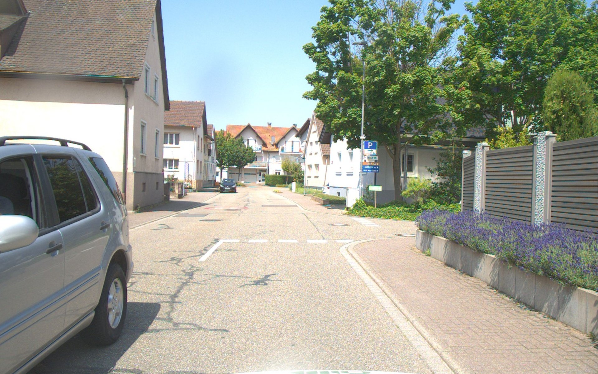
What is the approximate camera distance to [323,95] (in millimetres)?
24328

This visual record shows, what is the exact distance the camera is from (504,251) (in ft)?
22.8

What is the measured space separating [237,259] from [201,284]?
2.27 m

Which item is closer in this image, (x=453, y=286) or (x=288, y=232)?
(x=453, y=286)

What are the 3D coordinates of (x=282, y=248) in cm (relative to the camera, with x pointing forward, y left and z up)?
(1121, 48, -137)

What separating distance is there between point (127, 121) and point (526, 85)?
17878mm

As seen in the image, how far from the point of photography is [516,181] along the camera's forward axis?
8.06m

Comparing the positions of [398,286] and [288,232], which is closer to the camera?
[398,286]

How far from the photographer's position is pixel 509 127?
34.6 ft

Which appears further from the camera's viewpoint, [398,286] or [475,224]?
[475,224]

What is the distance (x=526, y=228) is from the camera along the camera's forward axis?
6.33m

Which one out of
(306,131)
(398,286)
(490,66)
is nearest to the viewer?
(398,286)

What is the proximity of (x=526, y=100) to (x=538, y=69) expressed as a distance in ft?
13.3

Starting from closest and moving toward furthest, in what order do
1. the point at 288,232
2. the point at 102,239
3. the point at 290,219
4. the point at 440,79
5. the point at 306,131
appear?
the point at 102,239
the point at 288,232
the point at 290,219
the point at 440,79
the point at 306,131

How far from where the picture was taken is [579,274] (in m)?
5.12

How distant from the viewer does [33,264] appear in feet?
10.00

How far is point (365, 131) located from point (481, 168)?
15.2m

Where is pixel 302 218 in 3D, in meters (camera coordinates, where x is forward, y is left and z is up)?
(20.11, 0.04, -1.29)

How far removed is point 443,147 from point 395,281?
21.7m

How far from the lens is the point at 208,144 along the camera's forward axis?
71385 millimetres

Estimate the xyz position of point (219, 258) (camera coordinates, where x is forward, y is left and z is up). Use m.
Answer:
(9.58, 1.60, -1.36)

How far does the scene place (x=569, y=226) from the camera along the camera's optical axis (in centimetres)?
648

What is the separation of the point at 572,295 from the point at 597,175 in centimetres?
157
